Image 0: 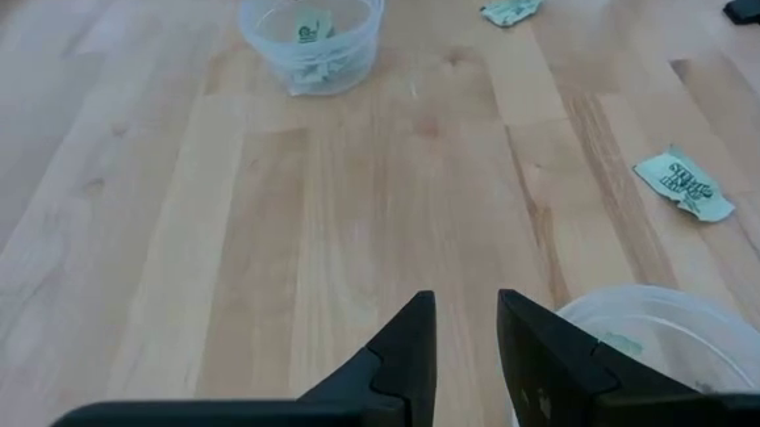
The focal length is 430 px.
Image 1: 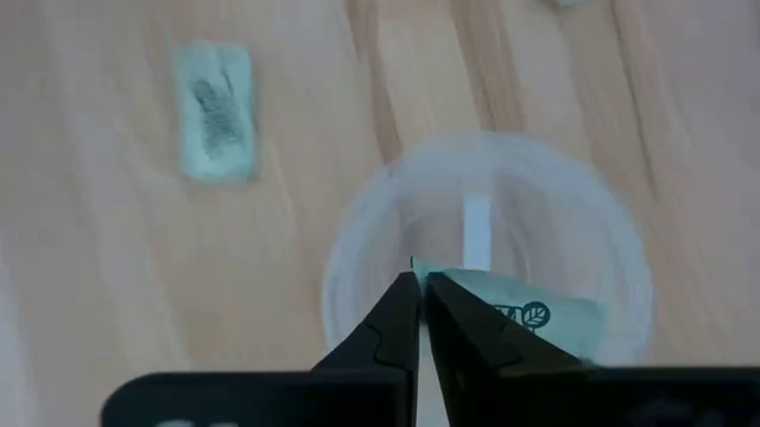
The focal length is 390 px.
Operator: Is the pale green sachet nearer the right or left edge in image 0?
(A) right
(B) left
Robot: (A) right
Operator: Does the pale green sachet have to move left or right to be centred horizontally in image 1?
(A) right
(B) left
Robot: (A) right
